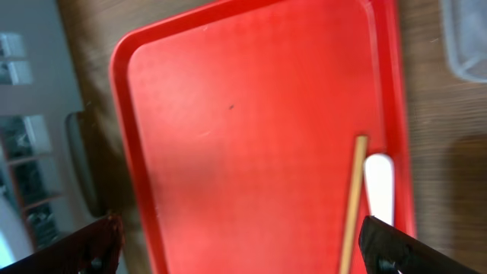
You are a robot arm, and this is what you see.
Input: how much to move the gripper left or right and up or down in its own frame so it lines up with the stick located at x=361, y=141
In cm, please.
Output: Right: 10.9 centimeters / down: 2.7 centimeters
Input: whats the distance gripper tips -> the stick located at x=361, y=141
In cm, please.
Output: Approx. 17.4 centimeters
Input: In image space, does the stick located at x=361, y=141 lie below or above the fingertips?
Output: Above
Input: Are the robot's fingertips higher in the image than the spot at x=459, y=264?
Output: Yes
